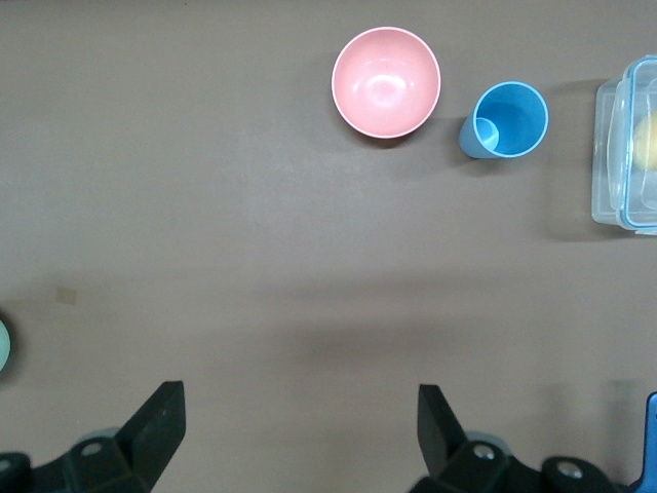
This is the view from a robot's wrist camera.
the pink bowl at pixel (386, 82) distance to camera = 53 centimeters
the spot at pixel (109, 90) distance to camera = 56 centimeters
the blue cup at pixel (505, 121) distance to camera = 52 centimeters
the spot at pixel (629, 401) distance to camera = 57 centimeters
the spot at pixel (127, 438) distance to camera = 11 centimeters
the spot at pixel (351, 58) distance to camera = 51 centimeters
